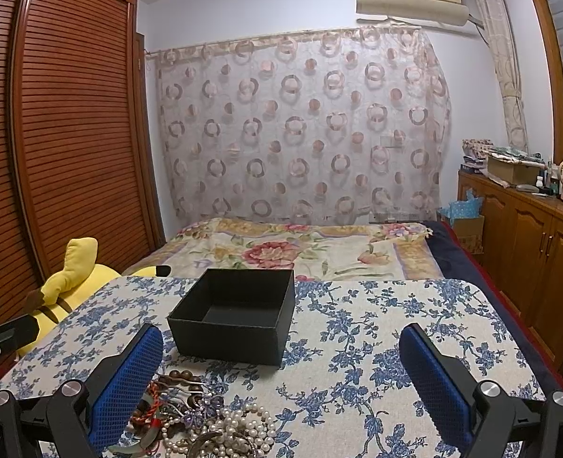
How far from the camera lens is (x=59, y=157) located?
2.683 feet

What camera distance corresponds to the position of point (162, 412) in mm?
225

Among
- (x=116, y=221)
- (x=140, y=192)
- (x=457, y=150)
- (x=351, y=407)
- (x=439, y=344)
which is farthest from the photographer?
(x=457, y=150)

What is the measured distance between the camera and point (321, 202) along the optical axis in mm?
2253

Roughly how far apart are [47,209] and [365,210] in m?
2.059

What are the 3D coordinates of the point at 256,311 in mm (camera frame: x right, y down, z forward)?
(-36, 116, 400)

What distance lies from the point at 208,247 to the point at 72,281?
0.770 metres

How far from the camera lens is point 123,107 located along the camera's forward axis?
1.188 metres

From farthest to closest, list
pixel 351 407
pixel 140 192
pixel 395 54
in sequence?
pixel 395 54
pixel 140 192
pixel 351 407

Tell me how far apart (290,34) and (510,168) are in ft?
5.887

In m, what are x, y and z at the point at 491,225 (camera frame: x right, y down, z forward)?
(1.338, -0.042, 1.502)

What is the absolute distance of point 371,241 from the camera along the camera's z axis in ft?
4.373

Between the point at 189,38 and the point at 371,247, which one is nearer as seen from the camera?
the point at 371,247

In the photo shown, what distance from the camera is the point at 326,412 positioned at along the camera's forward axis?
0.231 meters

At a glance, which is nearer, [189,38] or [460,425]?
[460,425]

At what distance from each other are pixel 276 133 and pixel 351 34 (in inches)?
39.39

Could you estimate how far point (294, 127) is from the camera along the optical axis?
210.8cm

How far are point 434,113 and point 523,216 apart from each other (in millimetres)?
1075

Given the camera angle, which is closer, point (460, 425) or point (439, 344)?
point (460, 425)

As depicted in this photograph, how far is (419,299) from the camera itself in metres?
0.384

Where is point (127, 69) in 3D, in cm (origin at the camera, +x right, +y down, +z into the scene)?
(-76.8, -81.7, 115.8)

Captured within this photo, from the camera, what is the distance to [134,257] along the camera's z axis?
131.4 centimetres

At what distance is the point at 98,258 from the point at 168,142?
1.498 metres
